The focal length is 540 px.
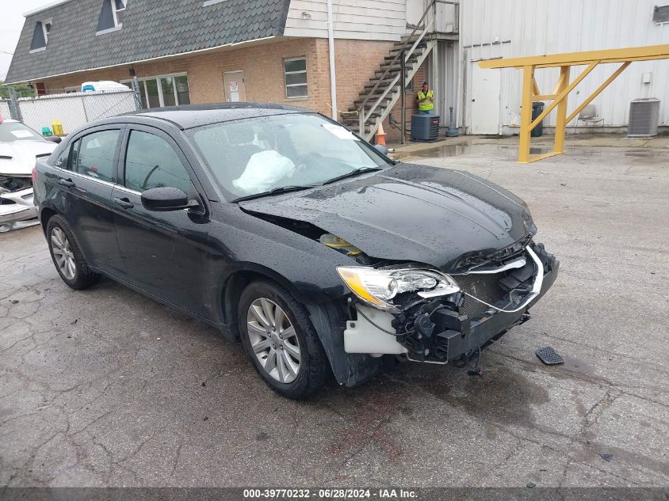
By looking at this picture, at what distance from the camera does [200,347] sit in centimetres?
406

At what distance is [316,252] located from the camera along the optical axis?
9.48ft

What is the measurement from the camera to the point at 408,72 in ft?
53.5

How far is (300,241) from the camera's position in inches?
117

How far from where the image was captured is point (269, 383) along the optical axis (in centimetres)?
336

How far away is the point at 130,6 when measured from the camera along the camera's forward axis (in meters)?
19.2

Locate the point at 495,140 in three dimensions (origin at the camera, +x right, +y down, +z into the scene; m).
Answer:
(4.82, -3.29, 16.16)

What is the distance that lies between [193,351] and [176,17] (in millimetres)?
15762

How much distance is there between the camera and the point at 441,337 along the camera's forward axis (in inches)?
105

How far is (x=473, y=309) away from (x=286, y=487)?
1.34 metres

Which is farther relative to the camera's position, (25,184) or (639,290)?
(25,184)

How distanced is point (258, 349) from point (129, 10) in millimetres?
19518

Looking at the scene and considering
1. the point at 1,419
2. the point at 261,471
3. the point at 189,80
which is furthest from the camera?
the point at 189,80

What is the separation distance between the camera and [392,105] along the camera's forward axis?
15.9 meters

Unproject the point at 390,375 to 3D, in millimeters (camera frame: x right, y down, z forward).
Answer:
(361, 809, 3496)

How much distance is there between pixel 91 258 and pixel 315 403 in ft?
9.00

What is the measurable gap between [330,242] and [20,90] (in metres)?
30.7

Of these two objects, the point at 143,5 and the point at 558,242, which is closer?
the point at 558,242

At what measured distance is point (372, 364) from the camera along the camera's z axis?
300cm

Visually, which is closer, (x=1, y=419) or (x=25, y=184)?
(x=1, y=419)

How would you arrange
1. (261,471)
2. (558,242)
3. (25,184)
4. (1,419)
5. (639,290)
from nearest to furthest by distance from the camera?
(261,471)
(1,419)
(639,290)
(558,242)
(25,184)

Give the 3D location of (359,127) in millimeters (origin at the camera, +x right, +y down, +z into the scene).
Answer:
(699, -3437, 15141)

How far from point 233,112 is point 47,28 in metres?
25.4
